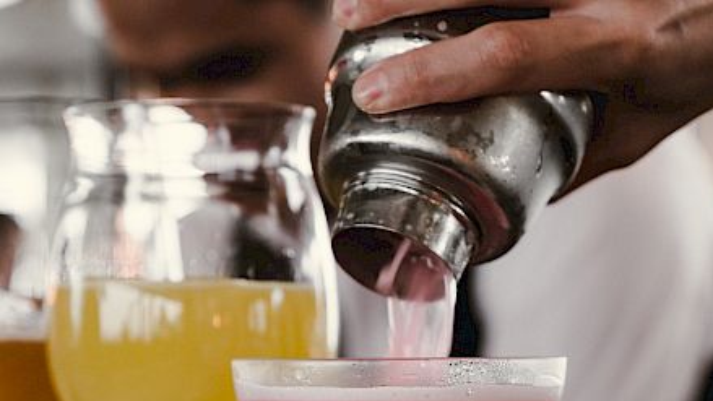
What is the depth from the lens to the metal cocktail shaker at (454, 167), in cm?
86.6
